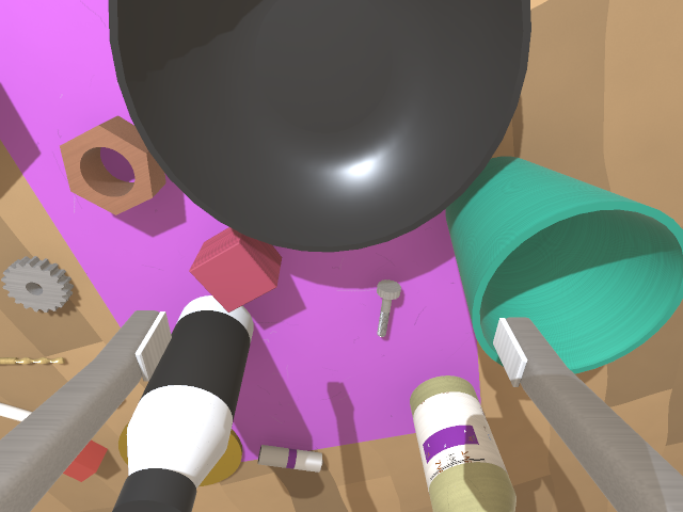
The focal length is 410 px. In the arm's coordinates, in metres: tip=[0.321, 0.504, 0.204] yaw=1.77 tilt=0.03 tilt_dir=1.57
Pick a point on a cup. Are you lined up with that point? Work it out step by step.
Cup: at (566, 266)
Going straight down, the gripper lands at: (329, 188)
Error right in the image ≈ 0.119 m
Error up in the image ≈ -0.030 m
Image right, in the arm's axes = (cos(yaw), sin(yaw)) = (cos(1.77), sin(1.77)) = (-0.198, 0.980)
Image up, in the arm's axes = (-sin(yaw), cos(yaw)) = (-0.980, -0.198)
Move = error right × image right + error up × image up = 0.119 × (-0.198, 0.980) + (-0.030) × (-0.980, -0.198) = (0.006, 0.123) m
Target = tip + move = (0.321, 0.504) + (0.006, 0.123) = (0.327, 0.627) m
Length of the move = √(0.006² + 0.123²) = 0.123 m
Lined up (within 0.02 m)? 0.123 ≥ 0.02, so no
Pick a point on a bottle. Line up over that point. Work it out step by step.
Bottle: at (186, 409)
Going straight down, the gripper lands at: (329, 188)
Error right in the image ≈ -0.065 m
Error up in the image ≈ -0.079 m
Image right, in the arm's axes = (cos(yaw), sin(yaw)) = (cos(1.77), sin(1.77)) = (-0.198, 0.980)
Image up, in the arm's axes = (-sin(yaw), cos(yaw)) = (-0.980, -0.198)
Move = error right × image right + error up × image up = -0.065 × (-0.198, 0.980) + (-0.079) × (-0.980, -0.198) = (0.090, -0.048) m
Target = tip + move = (0.321, 0.504) + (0.090, -0.048) = (0.411, 0.456) m
Length of the move = √(0.090² + (-0.048)²) = 0.102 m
Lined up to begin with (within 0.02 m)? 0.102 ≥ 0.02, so no
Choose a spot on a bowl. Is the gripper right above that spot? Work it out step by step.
Bowl: at (321, 107)
Going straight down, the gripper lands at: (329, 188)
Error right in the image ≈ -0.005 m
Error up in the image ≈ 0.038 m
Image right, in the arm's axes = (cos(yaw), sin(yaw)) = (cos(1.77), sin(1.77)) = (-0.198, 0.980)
Image up, in the arm's axes = (-sin(yaw), cos(yaw)) = (-0.980, -0.198)
Move = error right × image right + error up × image up = -0.005 × (-0.198, 0.980) + 0.038 × (-0.980, -0.198) = (-0.036, -0.012) m
Target = tip + move = (0.321, 0.504) + (-0.036, -0.012) = (0.285, 0.492) m
Length of the move = √((-0.036)² + (-0.012)²) = 0.038 m
Lined up (within 0.02 m)? 0.038 ≥ 0.02, so no
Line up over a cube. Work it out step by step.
Cube: at (236, 268)
Going straight down, the gripper lands at: (329, 188)
Error right in the image ≈ -0.048 m
Error up in the image ≈ -0.036 m
Image right, in the arm's axes = (cos(yaw), sin(yaw)) = (cos(1.77), sin(1.77)) = (-0.198, 0.980)
Image up, in the arm's axes = (-sin(yaw), cos(yaw)) = (-0.980, -0.198)
Move = error right × image right + error up × image up = -0.048 × (-0.198, 0.980) + (-0.036) × (-0.980, -0.198) = (0.045, -0.040) m
Target = tip + move = (0.321, 0.504) + (0.045, -0.040) = (0.366, 0.464) m
Length of the move = √(0.045² + (-0.040)²) = 0.060 m
Lined up to begin with (within 0.02 m)? 0.060 ≥ 0.02, so no
